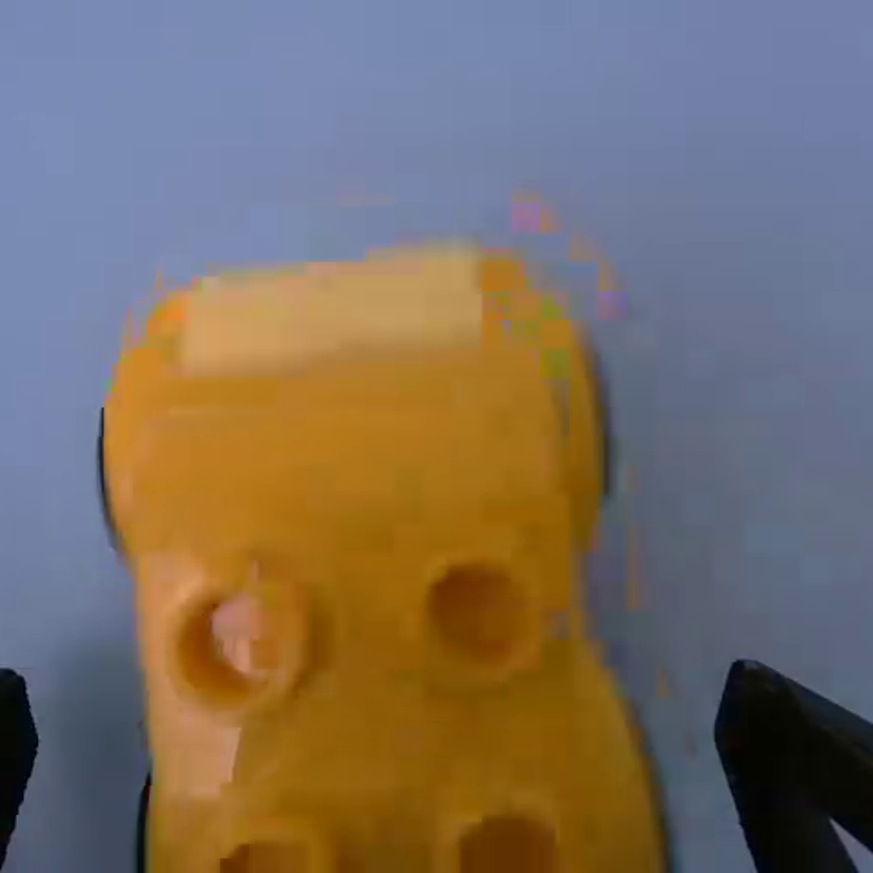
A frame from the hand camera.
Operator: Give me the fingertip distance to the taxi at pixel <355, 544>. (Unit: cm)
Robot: 4.1 cm
